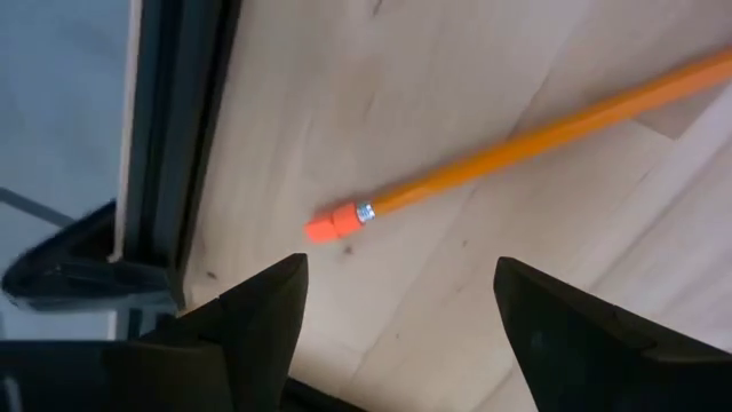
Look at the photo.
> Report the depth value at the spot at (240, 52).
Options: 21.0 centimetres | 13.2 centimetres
13.2 centimetres
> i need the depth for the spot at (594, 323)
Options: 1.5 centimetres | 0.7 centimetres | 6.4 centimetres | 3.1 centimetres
6.4 centimetres
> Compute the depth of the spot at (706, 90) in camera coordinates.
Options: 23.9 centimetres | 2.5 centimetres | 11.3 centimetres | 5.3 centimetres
11.3 centimetres
